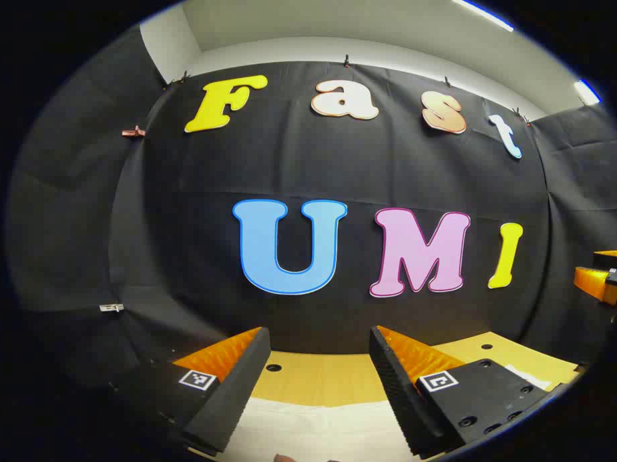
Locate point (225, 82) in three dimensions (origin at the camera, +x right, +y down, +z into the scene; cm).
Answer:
(-29.8, -58.3, 52.5)

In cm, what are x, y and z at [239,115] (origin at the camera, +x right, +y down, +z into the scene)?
(-20.9, -38.6, 52.3)

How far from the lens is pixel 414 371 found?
0.068 meters

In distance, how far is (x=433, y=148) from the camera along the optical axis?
0.499 m

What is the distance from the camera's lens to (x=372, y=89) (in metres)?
0.506

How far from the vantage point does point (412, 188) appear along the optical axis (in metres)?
0.519

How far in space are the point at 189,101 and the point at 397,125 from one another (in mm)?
698

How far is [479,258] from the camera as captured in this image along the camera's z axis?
507 mm

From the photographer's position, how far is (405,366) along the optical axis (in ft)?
0.243

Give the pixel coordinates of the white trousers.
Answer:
[322,433]

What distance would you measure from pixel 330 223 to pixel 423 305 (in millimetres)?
395

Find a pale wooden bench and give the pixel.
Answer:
(322, 379)

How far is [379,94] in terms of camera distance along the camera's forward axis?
1.657ft

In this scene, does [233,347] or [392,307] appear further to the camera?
[392,307]

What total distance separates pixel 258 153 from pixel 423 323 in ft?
2.466

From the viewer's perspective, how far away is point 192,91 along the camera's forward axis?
0.535 meters

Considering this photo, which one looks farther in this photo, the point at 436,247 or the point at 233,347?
the point at 436,247

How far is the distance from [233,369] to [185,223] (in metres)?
0.592
